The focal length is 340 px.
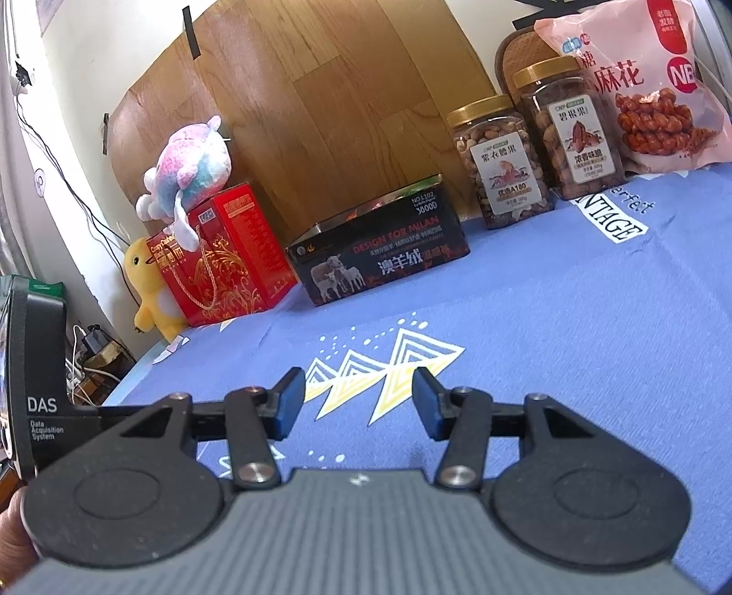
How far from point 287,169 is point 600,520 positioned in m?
0.58

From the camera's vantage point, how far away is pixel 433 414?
0.312ft

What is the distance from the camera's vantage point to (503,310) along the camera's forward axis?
9.00 inches

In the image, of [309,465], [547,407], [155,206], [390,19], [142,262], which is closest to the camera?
[547,407]

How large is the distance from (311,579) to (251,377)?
1.005 ft

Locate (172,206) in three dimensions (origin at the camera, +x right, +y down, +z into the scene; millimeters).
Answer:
(-284, -135, 461)

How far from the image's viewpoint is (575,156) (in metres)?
0.31

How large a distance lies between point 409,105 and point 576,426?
484 mm

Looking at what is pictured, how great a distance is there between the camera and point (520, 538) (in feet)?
0.12

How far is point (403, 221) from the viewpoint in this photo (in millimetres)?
360

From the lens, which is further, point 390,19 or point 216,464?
point 390,19

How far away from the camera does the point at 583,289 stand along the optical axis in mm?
198

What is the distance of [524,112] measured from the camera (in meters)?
0.35

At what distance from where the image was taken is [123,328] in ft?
2.35

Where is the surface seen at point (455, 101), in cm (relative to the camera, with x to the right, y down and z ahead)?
(14.3, -27.6, 42.1)

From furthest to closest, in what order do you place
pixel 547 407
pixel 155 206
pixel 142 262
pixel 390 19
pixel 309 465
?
1. pixel 142 262
2. pixel 155 206
3. pixel 390 19
4. pixel 309 465
5. pixel 547 407

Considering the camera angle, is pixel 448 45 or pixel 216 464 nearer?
pixel 216 464

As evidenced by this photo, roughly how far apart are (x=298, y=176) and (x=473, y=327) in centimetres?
42.3

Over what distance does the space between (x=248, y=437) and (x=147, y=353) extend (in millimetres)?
686

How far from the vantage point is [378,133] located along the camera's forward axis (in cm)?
47.5

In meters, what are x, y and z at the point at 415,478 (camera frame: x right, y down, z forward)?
(0.011, 0.034, 0.055)

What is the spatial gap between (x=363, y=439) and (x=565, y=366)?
12.2cm

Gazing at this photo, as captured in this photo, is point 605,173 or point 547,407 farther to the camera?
point 605,173
